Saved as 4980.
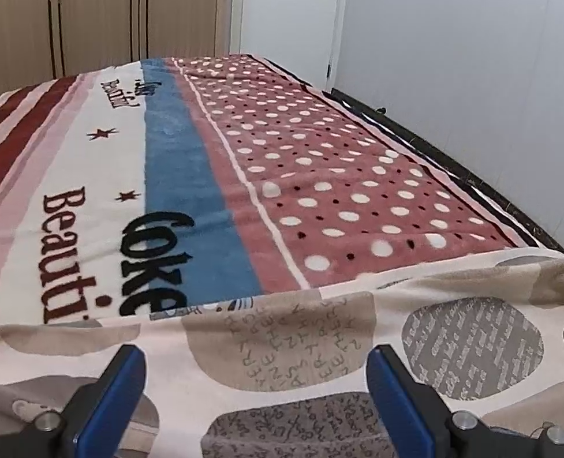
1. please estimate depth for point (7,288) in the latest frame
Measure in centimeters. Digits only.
22
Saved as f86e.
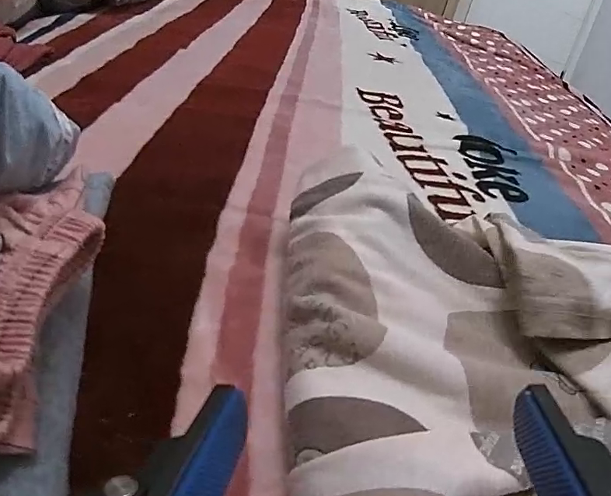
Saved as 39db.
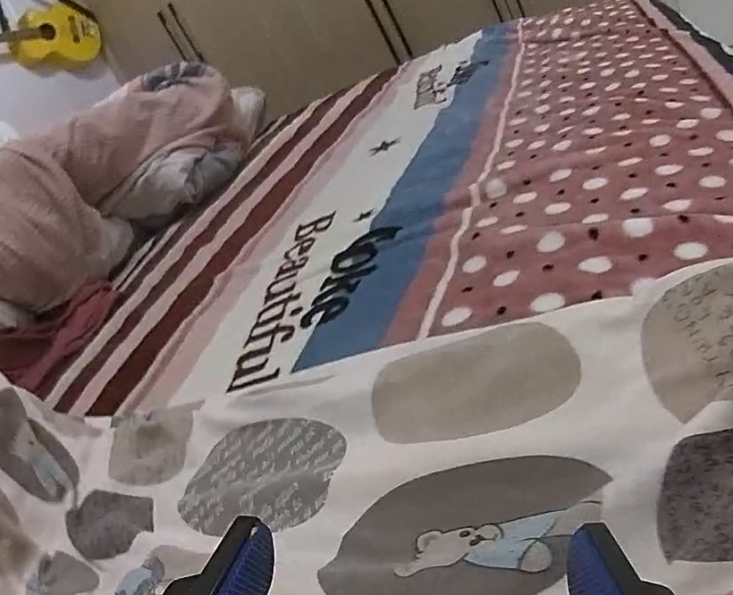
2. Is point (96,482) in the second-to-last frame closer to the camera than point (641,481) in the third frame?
Yes.
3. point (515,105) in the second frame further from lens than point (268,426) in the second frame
Yes.
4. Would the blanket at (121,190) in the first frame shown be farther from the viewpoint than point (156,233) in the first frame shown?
Yes.
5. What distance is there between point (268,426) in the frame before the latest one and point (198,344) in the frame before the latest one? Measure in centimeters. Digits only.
5
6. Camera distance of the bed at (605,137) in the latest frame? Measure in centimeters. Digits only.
45
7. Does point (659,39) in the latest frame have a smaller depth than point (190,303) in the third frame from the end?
No.
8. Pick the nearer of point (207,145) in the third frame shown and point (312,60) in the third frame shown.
point (207,145) in the third frame shown
